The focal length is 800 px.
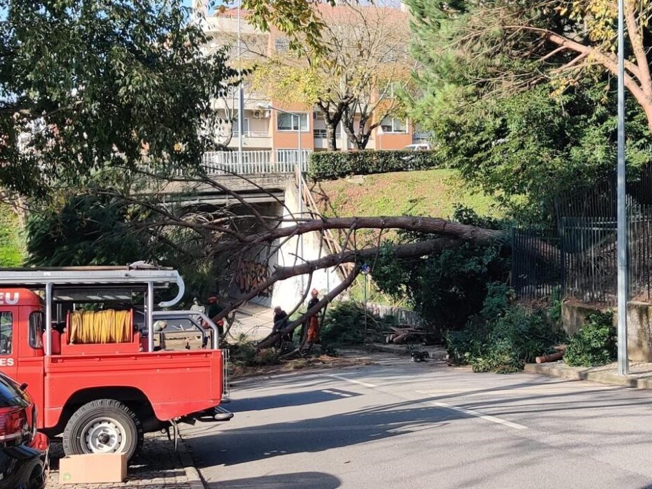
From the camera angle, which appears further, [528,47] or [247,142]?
[247,142]

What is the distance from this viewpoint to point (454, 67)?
22048 millimetres

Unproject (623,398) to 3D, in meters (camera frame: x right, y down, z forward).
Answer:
(4.70, 2.43, 12.66)

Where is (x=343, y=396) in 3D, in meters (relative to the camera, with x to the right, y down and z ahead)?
(0.31, 2.67, 14.04)

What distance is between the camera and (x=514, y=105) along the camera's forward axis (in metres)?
21.5

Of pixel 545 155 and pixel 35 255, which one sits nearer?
pixel 35 255

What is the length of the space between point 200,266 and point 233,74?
715cm

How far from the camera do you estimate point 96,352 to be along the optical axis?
28.7 ft

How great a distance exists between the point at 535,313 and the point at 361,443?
34.5 ft

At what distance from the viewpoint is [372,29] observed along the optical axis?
43.6m

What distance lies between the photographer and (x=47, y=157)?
11.5 metres

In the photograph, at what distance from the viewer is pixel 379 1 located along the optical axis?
44.2m

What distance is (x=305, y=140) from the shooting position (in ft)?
215

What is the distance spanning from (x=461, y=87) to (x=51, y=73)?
14.0 m

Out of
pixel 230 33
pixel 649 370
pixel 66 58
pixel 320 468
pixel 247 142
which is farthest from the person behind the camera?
pixel 247 142

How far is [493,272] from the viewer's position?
21600mm

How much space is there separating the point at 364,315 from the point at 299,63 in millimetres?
23651

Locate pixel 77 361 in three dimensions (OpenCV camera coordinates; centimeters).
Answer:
(-264, 125, 849)

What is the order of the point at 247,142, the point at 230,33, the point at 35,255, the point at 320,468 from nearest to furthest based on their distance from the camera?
the point at 320,468
the point at 35,255
the point at 230,33
the point at 247,142

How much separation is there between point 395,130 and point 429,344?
48.4 m

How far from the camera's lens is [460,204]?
22722 millimetres

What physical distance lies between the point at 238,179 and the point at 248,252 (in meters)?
13.9

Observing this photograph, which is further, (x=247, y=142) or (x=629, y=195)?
(x=247, y=142)
